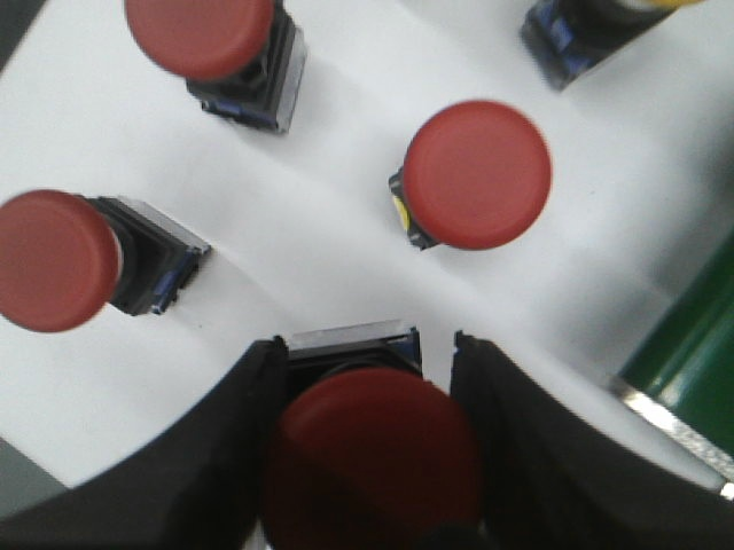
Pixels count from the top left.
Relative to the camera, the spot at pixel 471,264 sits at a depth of 220 mm.
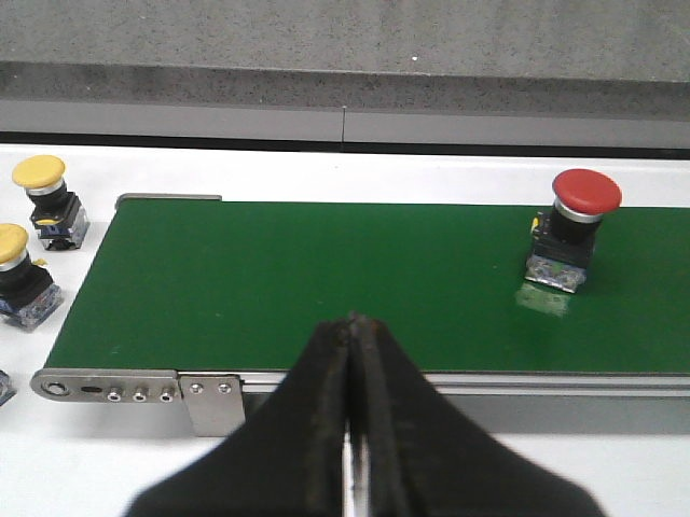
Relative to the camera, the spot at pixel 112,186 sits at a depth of 519 mm.
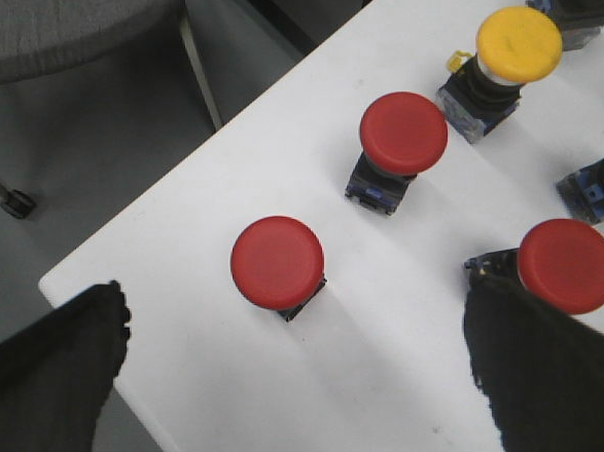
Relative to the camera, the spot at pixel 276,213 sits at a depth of 286 mm.
